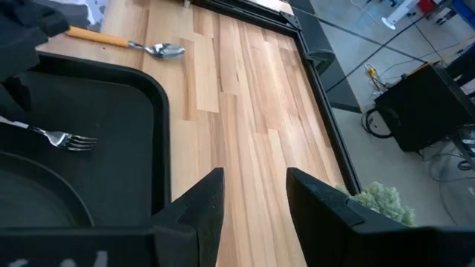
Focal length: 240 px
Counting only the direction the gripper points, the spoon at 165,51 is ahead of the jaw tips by 38.5cm.
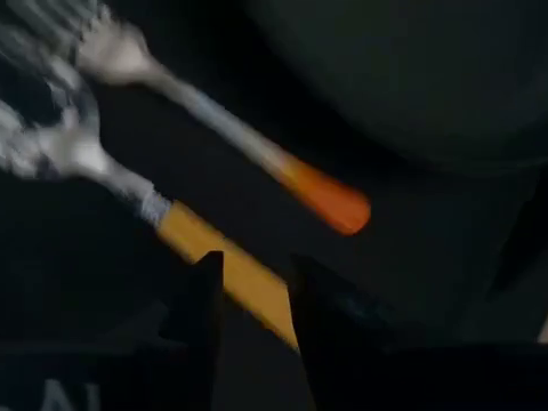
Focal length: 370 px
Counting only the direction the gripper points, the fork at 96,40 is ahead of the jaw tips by 5.9cm.
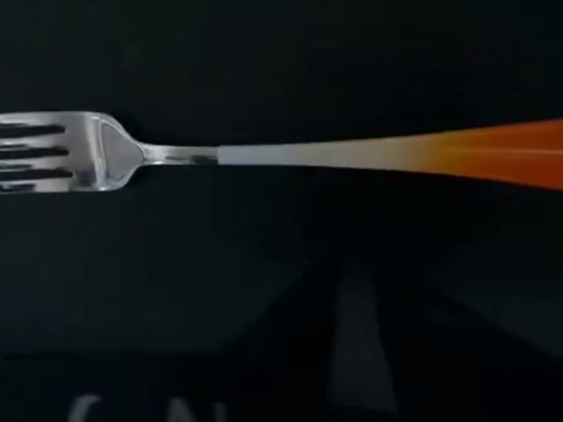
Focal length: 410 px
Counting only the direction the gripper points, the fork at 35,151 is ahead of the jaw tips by 0.7cm.
